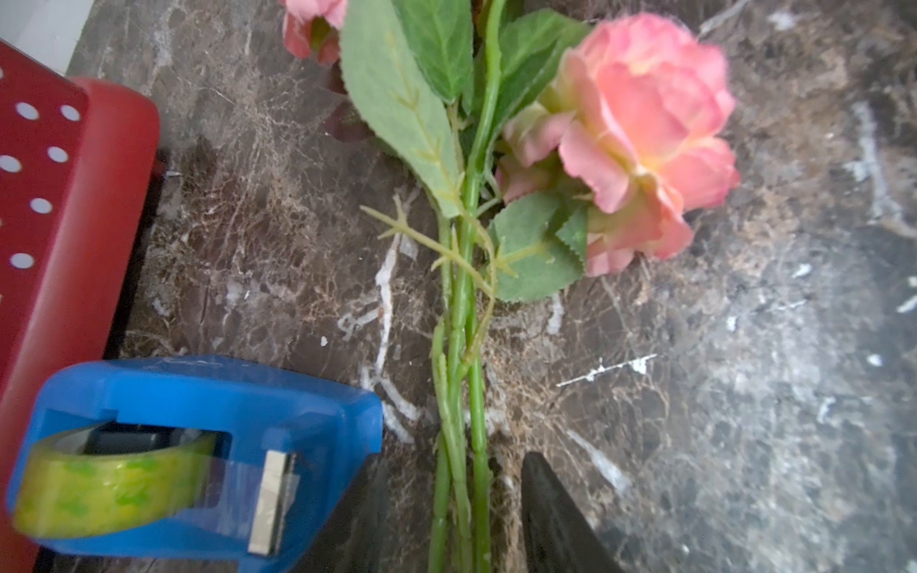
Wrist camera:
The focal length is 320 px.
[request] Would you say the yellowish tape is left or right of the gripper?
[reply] Left.
